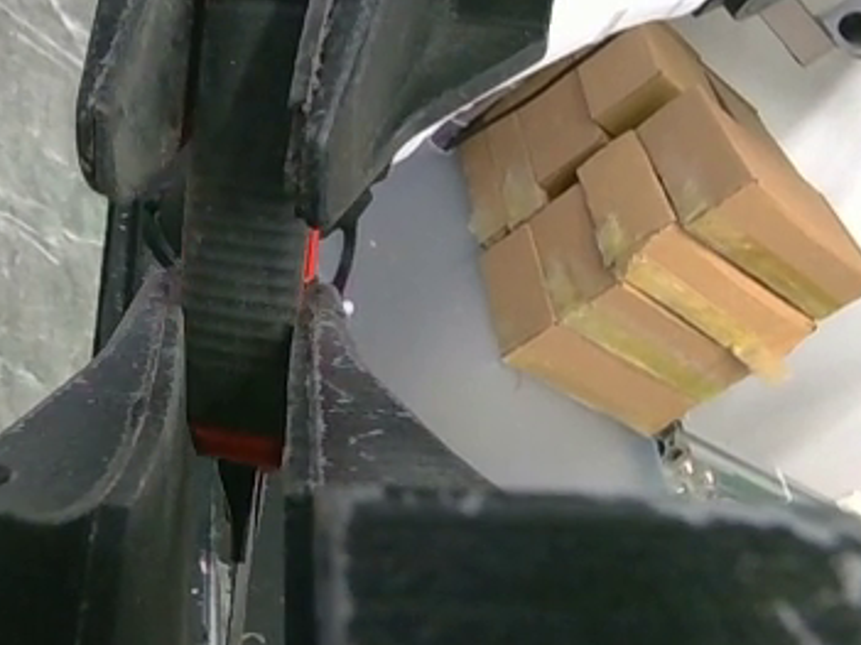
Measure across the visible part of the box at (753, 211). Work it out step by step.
Actual size ≈ 18.1 cm
Edge pixels: (663, 111), (840, 308)
Apparent size = √((840 - 663)² + (308 - 111)²) = 265 px
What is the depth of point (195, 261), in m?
0.124
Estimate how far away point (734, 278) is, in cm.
62.7
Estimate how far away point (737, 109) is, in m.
0.730
